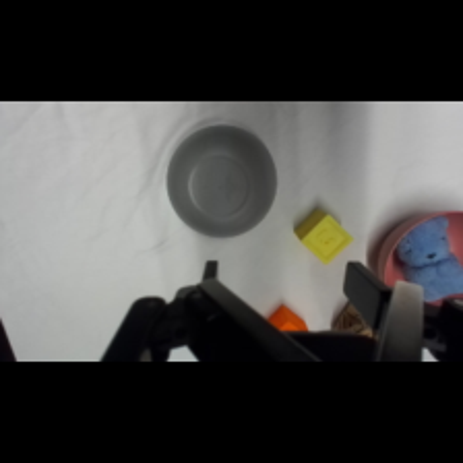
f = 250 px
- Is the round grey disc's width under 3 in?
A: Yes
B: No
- B
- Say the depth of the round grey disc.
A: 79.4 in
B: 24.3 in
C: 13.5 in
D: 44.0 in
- C
